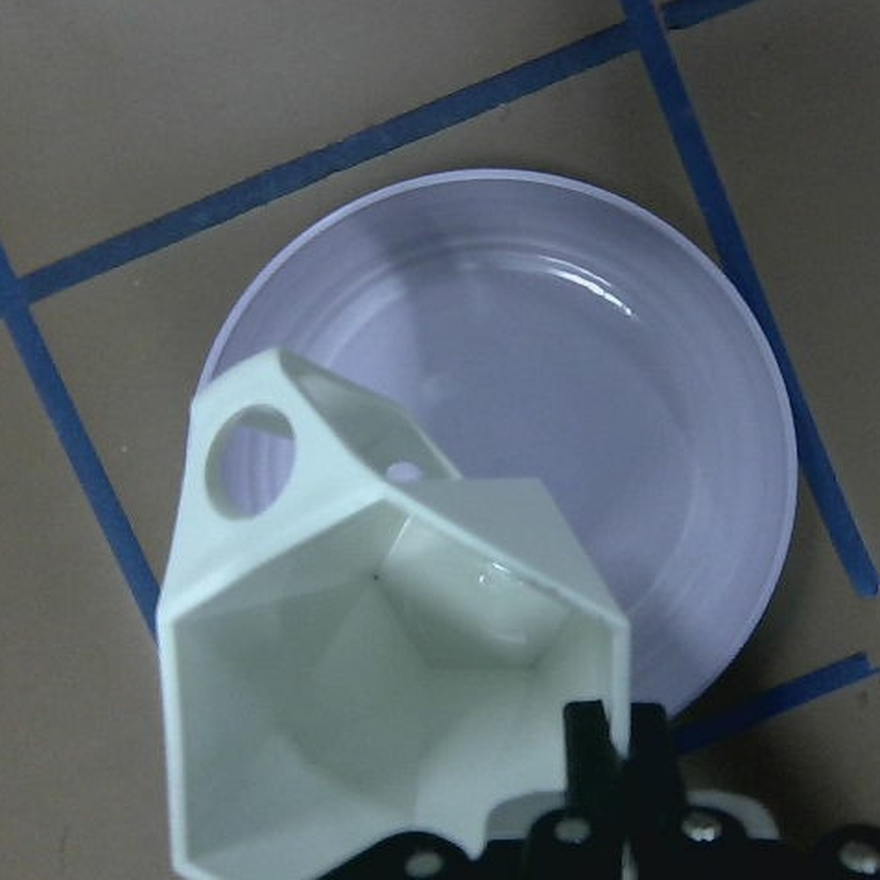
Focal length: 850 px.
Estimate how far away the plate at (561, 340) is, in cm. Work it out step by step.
Actual size ≈ 18.7 cm
Edge pixels: (319, 221), (782, 556)
Size in the image = √((782 - 319)² + (556 - 221)²) = 571 px
Depth = focal length × actual size / size in the image = 850 × 18.7 / 571 = 27.8 cm
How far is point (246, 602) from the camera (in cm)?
17.6
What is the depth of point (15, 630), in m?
0.308
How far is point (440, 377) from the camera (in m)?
0.299
